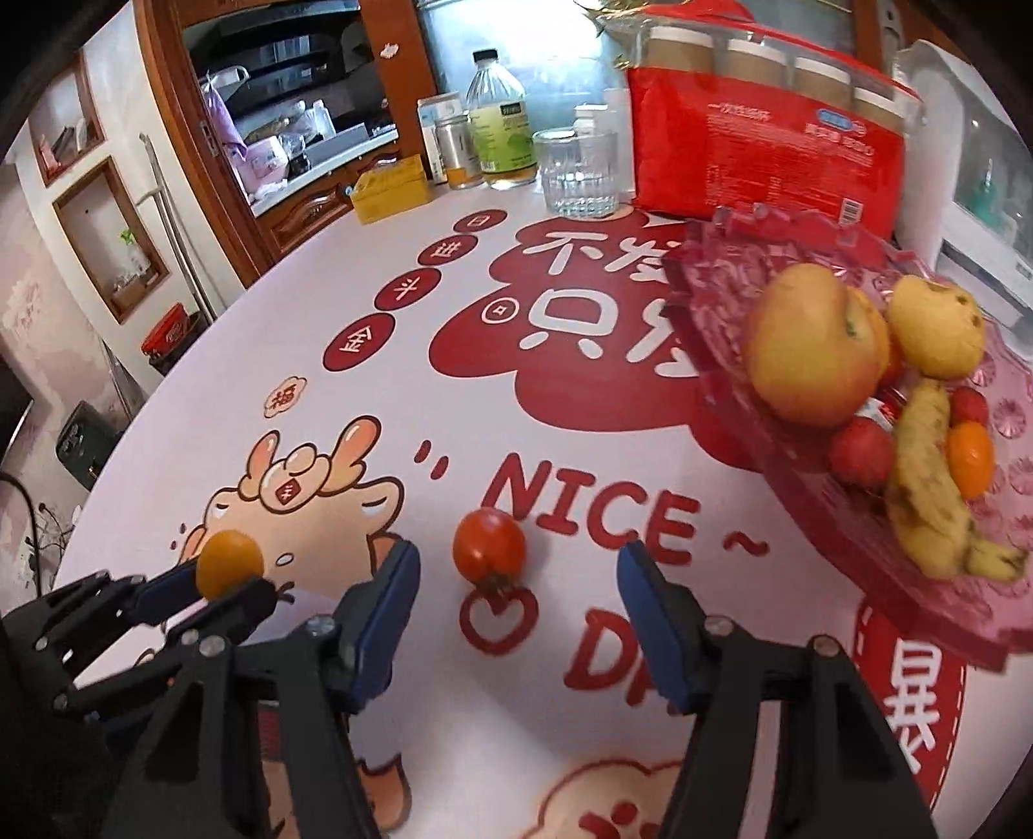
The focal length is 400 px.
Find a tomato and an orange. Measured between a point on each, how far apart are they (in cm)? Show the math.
Tomato: at (489, 546), depth ≈ 13.5 cm
Orange: at (231, 557), depth ≈ 12.1 cm
Offset across the image ≈ 10.4 cm
Depth offset = 13.5 − 12.1 = 1.4 cm
Straight-line distance = √(offset across the image² + depth offset²) = √(10.4² + 1.4²) = 10.5 cm
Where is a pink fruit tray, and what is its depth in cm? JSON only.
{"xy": [726, 260], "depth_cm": 16.8}
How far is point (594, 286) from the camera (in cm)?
25.9
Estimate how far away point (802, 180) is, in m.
0.221
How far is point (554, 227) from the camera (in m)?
0.328
